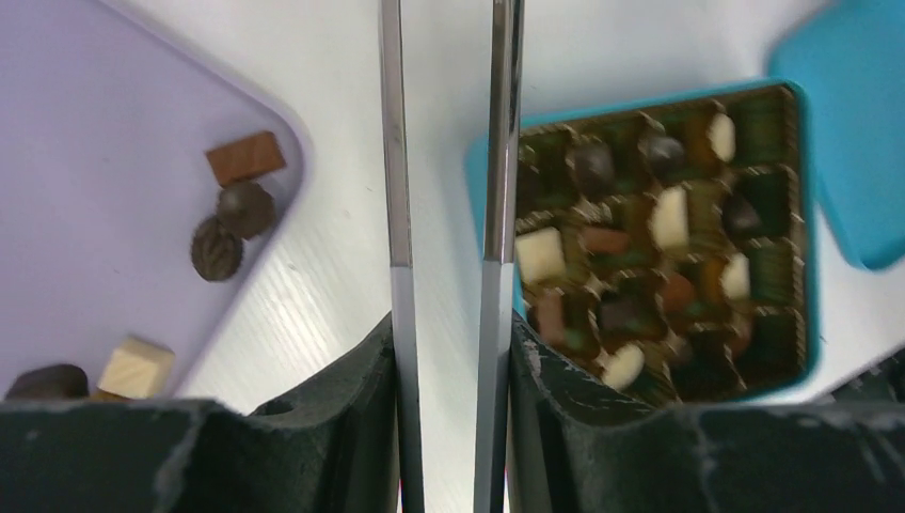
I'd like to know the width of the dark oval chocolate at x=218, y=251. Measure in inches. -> Something like 1.1 inches.
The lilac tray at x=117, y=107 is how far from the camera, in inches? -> Estimated at 9.1 inches.
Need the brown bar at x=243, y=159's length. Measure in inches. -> Best guess, 1.3 inches.
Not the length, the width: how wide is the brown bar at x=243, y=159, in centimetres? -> It measures about 1.9 centimetres.
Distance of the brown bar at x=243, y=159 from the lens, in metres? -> It's 0.233 metres away.
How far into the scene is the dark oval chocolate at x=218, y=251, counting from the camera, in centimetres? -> About 23.7 centimetres from the camera.
